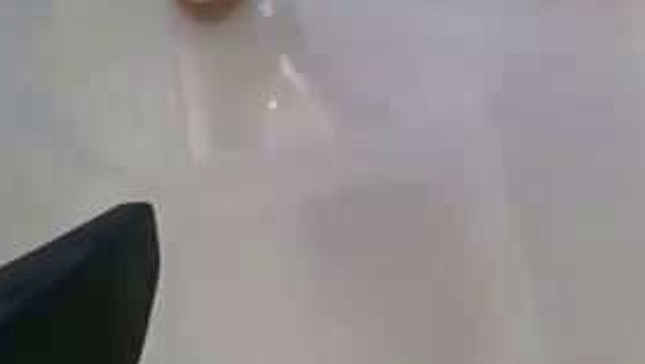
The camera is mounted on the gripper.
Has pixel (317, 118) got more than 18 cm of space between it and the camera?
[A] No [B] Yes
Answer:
B
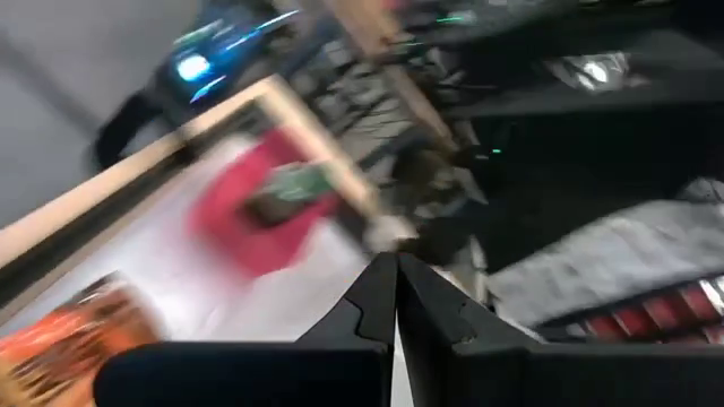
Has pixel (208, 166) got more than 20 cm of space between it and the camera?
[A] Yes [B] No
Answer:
A
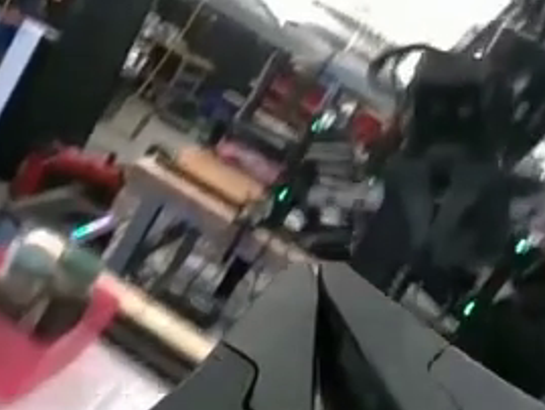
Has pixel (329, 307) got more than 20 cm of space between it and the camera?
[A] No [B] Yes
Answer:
A
